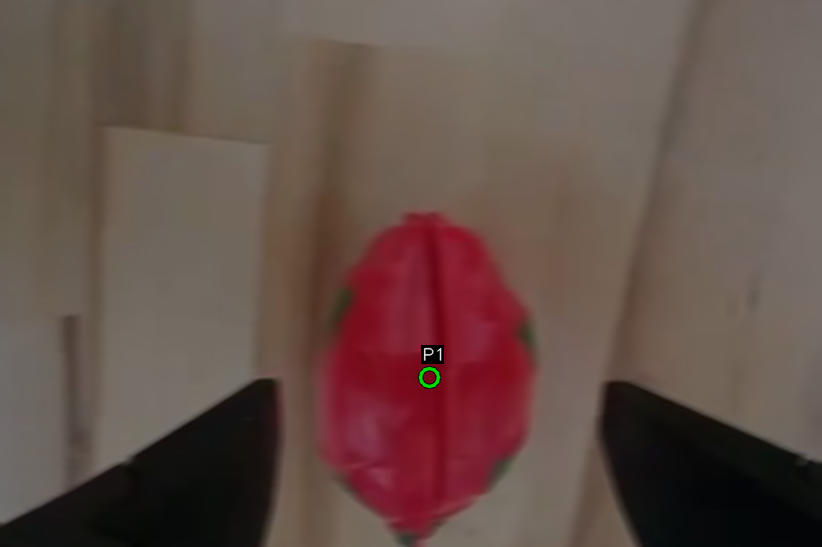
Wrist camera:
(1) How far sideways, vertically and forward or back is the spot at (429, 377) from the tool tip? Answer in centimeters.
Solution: left 0.2 centimetres, then up 0.3 centimetres, then forward 0.8 centimetres
